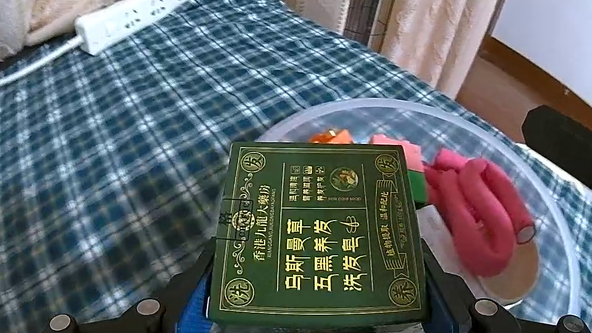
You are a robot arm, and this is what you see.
<question>Looking at the picture, what's the actual width of the green box at pixel (319, 236)? Report lengths in millimetres.</question>
<answer>64 millimeters.</answer>
<question>Depth-wise, which is further back, the white power strip at pixel (109, 25) or the green box at pixel (319, 236)?</question>
<answer>The white power strip.</answer>
